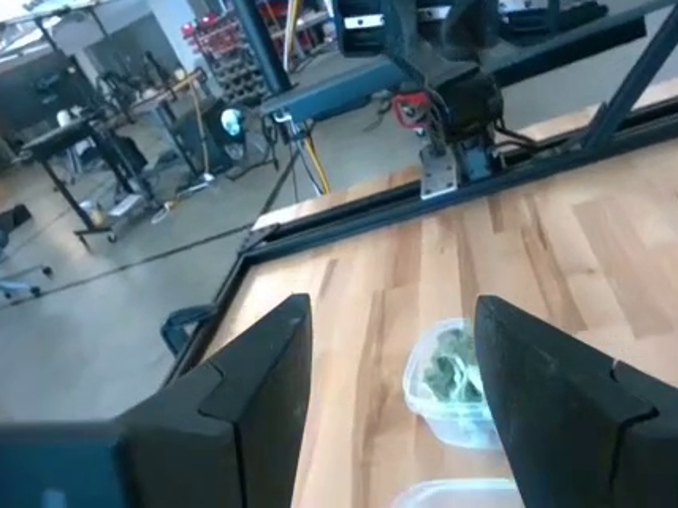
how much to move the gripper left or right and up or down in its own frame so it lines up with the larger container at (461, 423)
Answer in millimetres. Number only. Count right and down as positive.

[+62, +176]

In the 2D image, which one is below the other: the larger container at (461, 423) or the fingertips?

the larger container at (461, 423)

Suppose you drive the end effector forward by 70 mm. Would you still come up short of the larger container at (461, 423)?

yes

